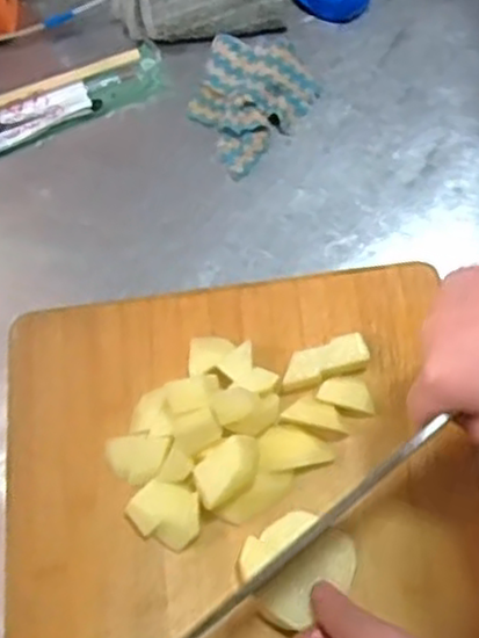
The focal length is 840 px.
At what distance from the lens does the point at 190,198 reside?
621 millimetres

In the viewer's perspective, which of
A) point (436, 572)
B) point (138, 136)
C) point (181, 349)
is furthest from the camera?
point (138, 136)

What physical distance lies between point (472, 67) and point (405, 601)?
0.390 m

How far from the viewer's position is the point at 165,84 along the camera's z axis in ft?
2.127

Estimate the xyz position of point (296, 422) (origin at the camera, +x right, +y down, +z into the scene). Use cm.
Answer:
(3.7, 6.4, 53.2)

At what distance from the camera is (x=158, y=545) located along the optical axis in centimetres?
53.2

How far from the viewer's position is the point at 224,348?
55.2 cm

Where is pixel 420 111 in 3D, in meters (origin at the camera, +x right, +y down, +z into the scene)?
(0.139, -0.159, 0.621)

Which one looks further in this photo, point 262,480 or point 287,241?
point 287,241

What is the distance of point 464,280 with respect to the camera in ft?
1.373

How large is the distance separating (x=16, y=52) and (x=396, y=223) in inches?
13.33

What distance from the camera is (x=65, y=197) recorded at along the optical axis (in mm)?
620

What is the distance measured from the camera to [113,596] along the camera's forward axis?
1.721 feet

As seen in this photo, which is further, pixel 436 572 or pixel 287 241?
pixel 287 241

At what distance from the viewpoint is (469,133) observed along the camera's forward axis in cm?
61.3

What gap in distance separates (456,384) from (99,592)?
0.860 feet

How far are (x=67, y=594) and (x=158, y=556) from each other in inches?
2.20

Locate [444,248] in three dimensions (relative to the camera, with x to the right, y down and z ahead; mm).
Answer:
(147, -51, 584)

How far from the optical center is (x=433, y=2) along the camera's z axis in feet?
2.134

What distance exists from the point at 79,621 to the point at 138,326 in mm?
181

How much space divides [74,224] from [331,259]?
0.610 ft

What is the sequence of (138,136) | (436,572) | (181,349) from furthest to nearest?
1. (138,136)
2. (181,349)
3. (436,572)

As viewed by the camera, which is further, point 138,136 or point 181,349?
point 138,136
